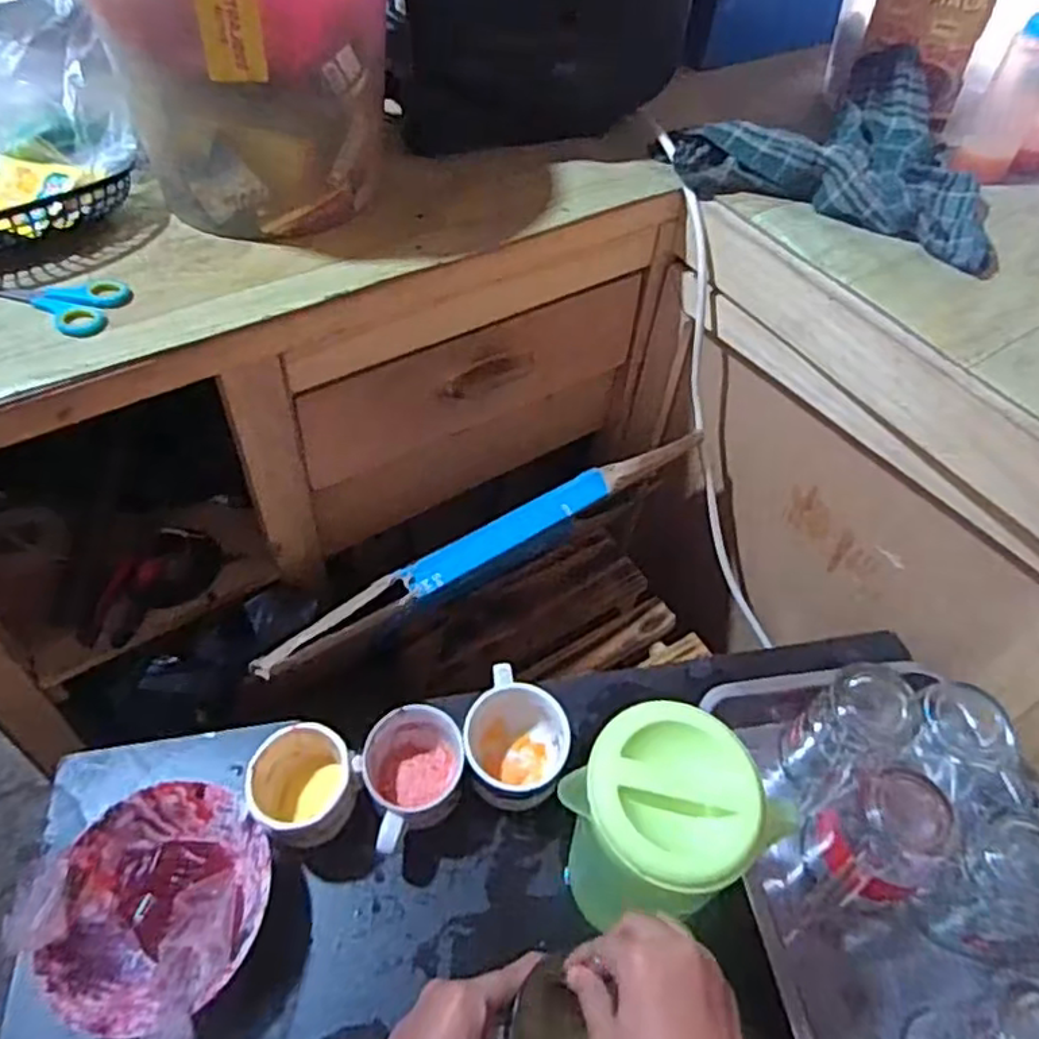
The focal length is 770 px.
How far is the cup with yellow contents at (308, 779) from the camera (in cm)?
60.6
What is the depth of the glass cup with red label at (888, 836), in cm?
58.4
